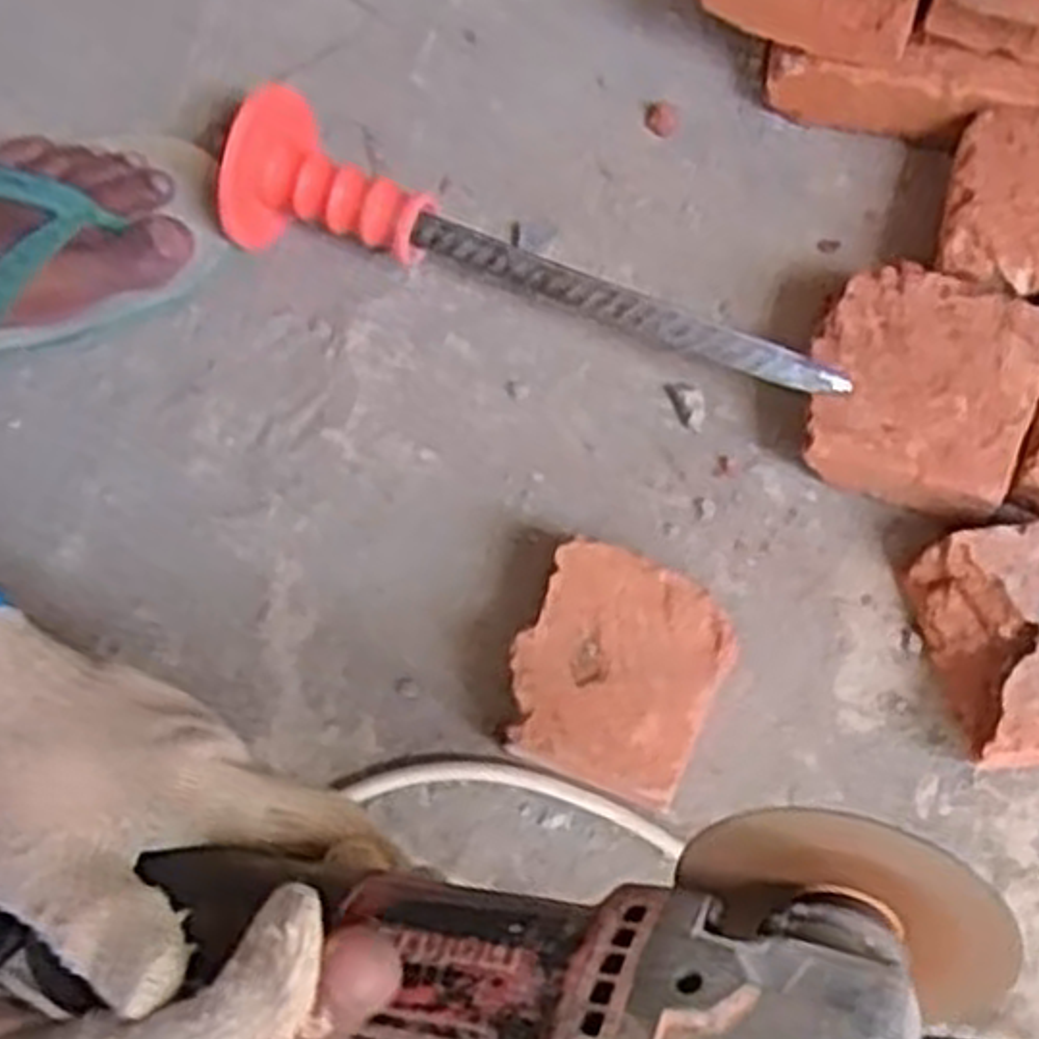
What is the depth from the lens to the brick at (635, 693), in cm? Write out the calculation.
Edges: (661, 565), (566, 778)
Physical size parallel to the image plane ≈ 10.8 cm
Apparent size = sqrt((661 - 566)^2 + (778 - 565)^2) = 233 px
Focal length ≈ 1390 px
Distance = focal length * physical size / apparent size = 1390 * 10.8 / 233 = 64.4 cm
